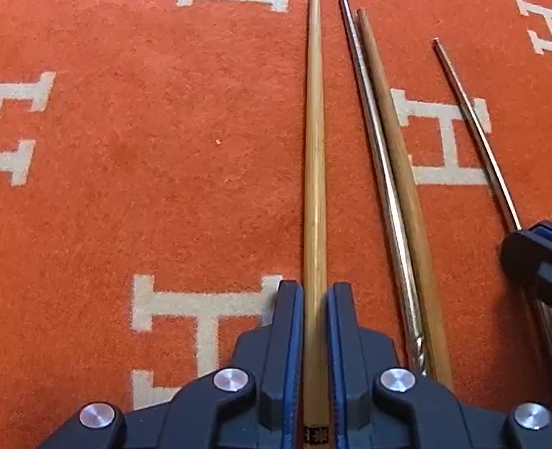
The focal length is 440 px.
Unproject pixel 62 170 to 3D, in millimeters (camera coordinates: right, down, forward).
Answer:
(-72, -16, 134)

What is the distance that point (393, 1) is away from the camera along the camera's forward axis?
6.93 inches

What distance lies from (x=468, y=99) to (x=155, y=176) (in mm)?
127

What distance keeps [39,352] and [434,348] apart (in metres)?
0.124

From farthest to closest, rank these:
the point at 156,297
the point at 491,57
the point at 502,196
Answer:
the point at 491,57
the point at 502,196
the point at 156,297

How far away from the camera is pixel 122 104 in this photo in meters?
0.144

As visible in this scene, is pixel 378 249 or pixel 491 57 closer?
pixel 378 249

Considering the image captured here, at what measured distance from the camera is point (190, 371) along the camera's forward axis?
0.124 meters

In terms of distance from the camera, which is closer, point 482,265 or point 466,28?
point 482,265

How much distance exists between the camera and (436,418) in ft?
0.231

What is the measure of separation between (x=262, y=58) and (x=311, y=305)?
92 mm

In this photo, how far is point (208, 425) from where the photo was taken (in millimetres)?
72

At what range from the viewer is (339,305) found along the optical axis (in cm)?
11.1

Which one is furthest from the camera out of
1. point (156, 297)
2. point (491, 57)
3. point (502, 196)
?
point (491, 57)

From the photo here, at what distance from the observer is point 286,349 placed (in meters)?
0.095

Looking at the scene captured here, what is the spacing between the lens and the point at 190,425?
71 millimetres

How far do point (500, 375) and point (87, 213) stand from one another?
151 millimetres

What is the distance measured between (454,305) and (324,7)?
0.429 ft

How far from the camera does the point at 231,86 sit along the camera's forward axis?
0.497ft

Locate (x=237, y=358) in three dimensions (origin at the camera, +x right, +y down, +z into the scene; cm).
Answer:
(-0.9, 3.0, 9.5)

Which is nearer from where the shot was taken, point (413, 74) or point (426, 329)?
point (426, 329)

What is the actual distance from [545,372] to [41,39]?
236 millimetres

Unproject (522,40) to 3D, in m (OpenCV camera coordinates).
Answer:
(0.126, -0.093, 0.184)
